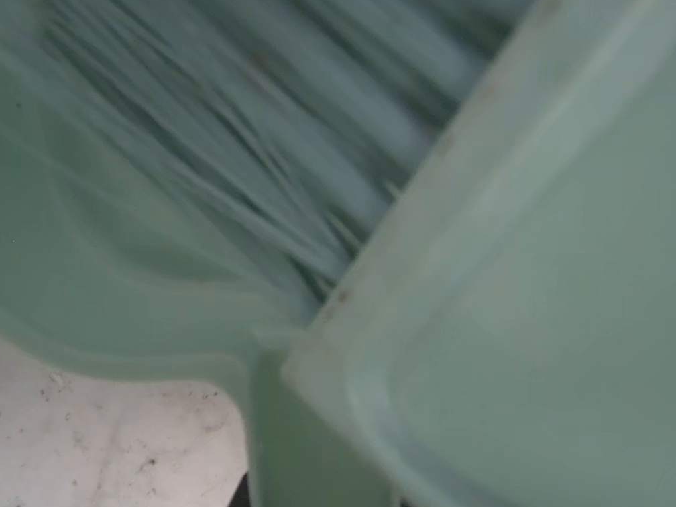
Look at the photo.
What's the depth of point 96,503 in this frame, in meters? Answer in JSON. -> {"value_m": 0.140}
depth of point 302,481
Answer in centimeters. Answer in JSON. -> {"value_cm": 7.8}
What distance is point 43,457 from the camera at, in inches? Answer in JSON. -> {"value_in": 5.5}
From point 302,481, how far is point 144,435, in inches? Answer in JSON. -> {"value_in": 3.1}
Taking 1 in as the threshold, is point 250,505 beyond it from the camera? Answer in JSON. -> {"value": true}
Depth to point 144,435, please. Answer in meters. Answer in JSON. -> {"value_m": 0.136}
